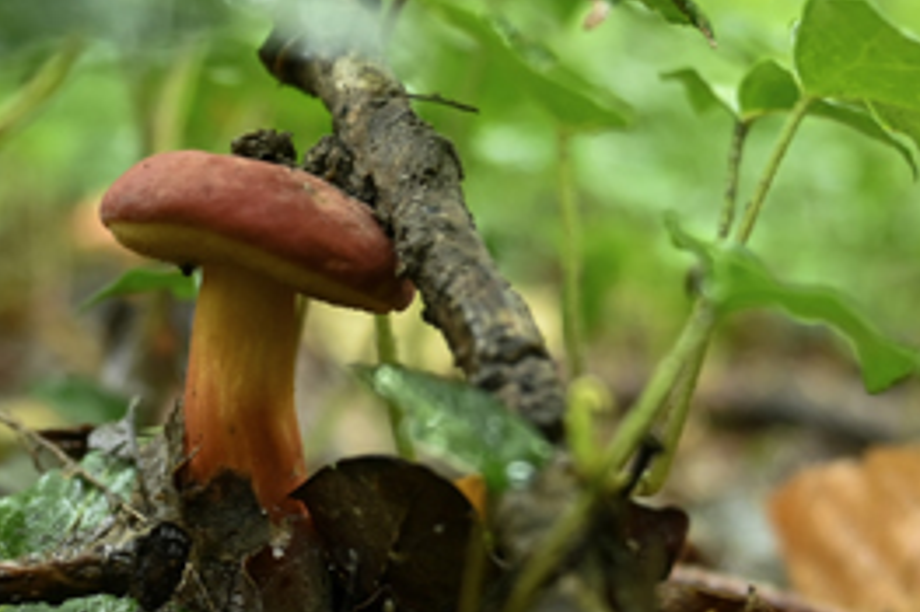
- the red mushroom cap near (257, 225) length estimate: 4.0 cm
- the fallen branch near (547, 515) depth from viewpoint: 19.4 cm
